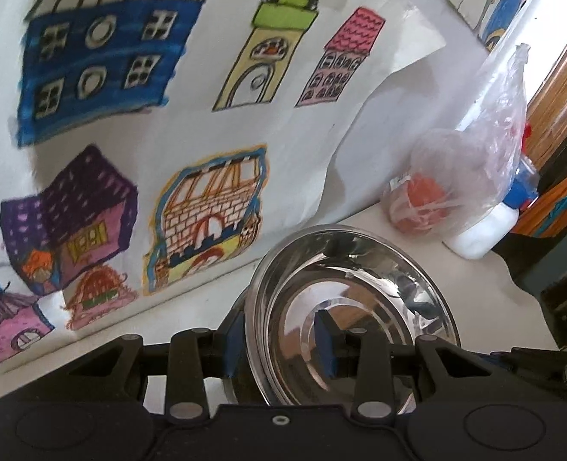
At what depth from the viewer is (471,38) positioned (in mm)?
215

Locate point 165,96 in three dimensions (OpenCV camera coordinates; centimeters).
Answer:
(-4.0, -4.6, 9.8)

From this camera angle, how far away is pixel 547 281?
58.87 inches

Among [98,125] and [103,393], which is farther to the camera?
[98,125]

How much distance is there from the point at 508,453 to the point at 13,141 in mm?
138

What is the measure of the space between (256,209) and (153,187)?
0.082 metres

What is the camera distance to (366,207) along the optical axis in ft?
1.202

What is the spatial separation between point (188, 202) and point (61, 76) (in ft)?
0.308

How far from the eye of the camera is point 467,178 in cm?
29.0

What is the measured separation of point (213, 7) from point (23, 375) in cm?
21.3

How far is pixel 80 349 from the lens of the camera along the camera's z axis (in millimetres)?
160

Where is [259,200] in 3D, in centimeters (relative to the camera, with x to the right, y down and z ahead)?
(-1.5, -1.8, 19.5)

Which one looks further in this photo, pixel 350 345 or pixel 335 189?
pixel 335 189

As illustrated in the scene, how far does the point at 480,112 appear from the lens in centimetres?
27.8

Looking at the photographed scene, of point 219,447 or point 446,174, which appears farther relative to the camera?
point 446,174

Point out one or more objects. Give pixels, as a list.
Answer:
- plate (358,306)

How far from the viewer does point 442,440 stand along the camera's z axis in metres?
0.044

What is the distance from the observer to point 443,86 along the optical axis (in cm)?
25.8
